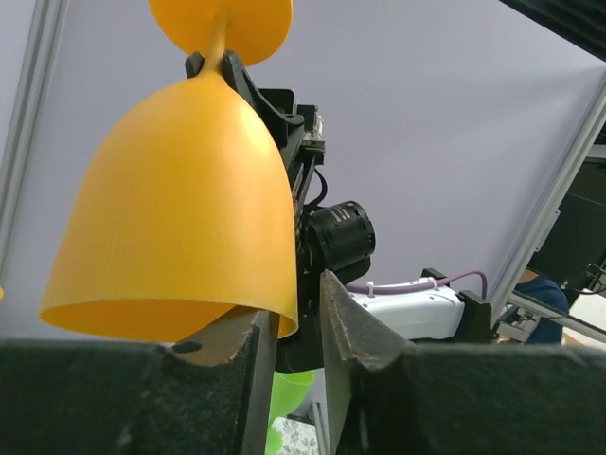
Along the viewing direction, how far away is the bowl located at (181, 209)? I'd estimate 0.106 m.
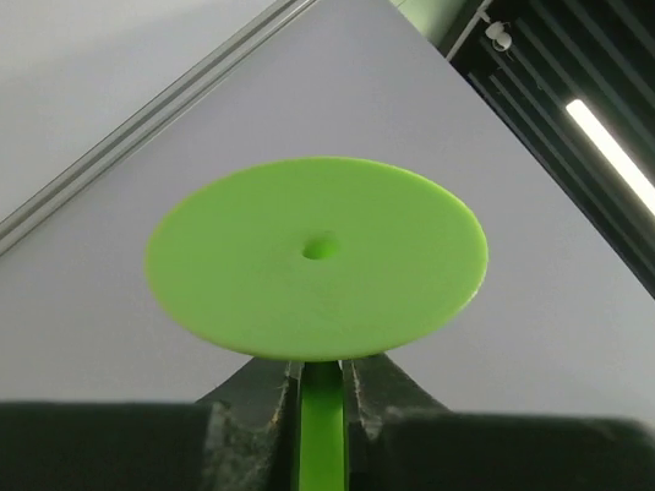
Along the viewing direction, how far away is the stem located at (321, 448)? I'd estimate 0.093 m.
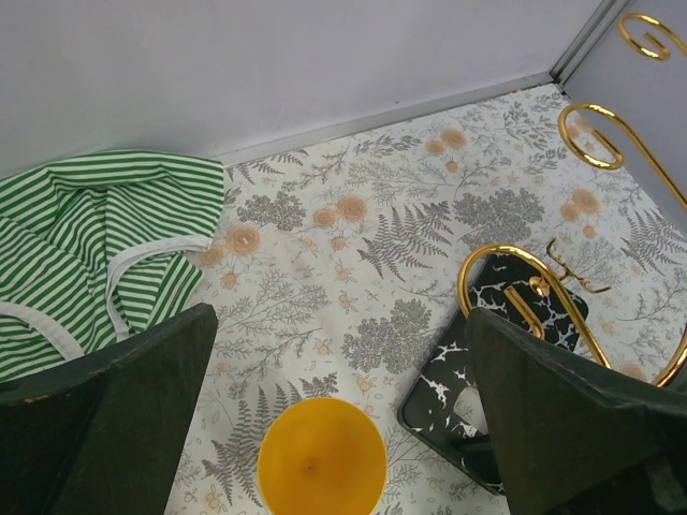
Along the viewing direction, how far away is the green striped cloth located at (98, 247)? I'd estimate 0.441 m.
